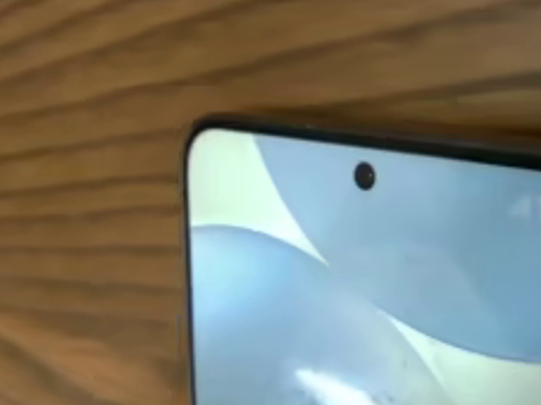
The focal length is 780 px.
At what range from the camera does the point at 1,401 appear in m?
0.184

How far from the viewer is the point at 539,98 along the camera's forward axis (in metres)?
0.094

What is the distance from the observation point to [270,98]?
4.67 inches

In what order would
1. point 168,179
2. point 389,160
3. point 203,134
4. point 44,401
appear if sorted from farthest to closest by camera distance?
point 44,401, point 168,179, point 203,134, point 389,160

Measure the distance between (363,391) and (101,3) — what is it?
0.082 meters

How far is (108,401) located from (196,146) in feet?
0.227

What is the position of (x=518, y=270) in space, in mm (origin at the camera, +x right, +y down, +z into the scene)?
(27, 7, 84)

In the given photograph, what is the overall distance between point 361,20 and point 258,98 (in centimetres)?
2.1

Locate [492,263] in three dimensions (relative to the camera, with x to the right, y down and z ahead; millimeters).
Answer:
(24, 7, 86)

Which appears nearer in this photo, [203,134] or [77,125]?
[203,134]

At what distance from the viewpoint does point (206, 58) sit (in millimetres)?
125

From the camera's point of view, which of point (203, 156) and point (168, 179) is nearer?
point (203, 156)

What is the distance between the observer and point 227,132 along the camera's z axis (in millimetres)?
111

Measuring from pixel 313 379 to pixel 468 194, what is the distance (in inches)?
1.41

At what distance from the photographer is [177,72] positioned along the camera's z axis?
130 millimetres

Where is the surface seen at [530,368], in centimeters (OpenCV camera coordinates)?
(2.9, 1.8, 8.4)

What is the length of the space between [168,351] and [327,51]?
64 millimetres

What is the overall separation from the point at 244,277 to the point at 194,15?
0.142 ft

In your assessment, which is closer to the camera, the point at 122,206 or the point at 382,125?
the point at 382,125

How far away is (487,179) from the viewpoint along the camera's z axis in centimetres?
8.6

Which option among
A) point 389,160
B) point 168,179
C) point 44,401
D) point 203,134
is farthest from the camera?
point 44,401

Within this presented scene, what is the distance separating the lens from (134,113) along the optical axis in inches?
5.41

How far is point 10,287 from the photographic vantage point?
0.564 feet
